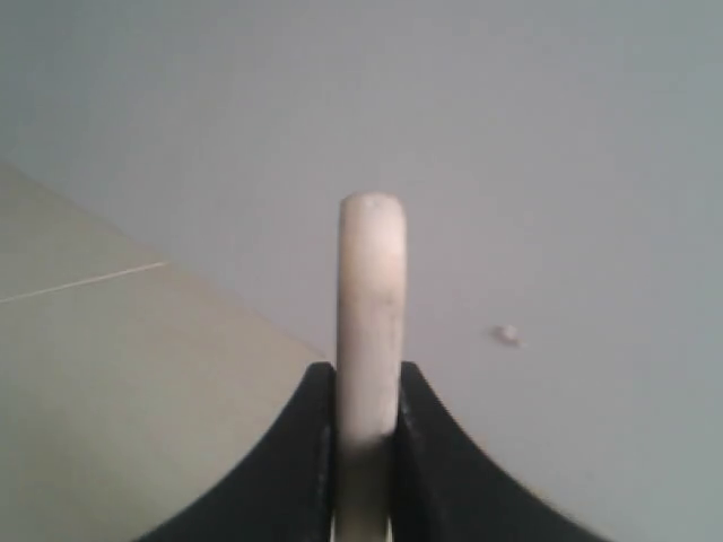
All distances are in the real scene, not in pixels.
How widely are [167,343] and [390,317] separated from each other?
570 mm

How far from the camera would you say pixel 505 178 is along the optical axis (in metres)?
0.423

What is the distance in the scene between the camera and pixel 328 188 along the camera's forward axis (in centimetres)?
54.8

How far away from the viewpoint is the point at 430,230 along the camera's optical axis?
47.9 cm

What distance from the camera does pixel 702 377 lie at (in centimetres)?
36.2

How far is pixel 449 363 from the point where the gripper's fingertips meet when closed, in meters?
0.389

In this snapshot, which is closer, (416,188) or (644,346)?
(644,346)

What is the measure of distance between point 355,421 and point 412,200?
0.404 m

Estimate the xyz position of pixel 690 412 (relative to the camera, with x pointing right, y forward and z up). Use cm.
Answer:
(21.8, 37.0, -10.8)

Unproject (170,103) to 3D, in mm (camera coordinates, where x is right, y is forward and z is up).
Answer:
(-234, 691, 180)

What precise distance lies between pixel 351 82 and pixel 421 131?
0.085 metres

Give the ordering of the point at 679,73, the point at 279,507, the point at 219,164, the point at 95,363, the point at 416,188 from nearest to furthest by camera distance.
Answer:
1. the point at 279,507
2. the point at 679,73
3. the point at 416,188
4. the point at 95,363
5. the point at 219,164

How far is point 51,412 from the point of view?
0.488 m

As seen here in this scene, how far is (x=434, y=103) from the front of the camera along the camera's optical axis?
446 mm

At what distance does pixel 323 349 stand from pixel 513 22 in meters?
0.374

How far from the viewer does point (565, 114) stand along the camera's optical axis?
1.256 ft

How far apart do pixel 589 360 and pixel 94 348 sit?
476 millimetres

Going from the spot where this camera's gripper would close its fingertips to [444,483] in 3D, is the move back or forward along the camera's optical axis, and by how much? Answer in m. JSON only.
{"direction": "back", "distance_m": 0.046}

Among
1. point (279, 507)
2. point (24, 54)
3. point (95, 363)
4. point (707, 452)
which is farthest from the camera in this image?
point (24, 54)

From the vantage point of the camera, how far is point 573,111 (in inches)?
14.92

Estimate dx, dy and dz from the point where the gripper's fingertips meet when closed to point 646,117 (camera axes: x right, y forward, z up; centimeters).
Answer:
(17.8, 23.1, 11.6)

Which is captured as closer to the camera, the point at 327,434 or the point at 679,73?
the point at 327,434

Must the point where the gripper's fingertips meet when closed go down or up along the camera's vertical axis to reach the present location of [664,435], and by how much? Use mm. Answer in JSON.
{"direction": "down", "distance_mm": 93}

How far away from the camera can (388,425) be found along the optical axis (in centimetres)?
9.1

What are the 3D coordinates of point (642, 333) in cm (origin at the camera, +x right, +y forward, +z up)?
(19.2, 38.1, -5.7)

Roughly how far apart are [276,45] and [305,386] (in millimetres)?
499

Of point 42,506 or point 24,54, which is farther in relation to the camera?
point 24,54
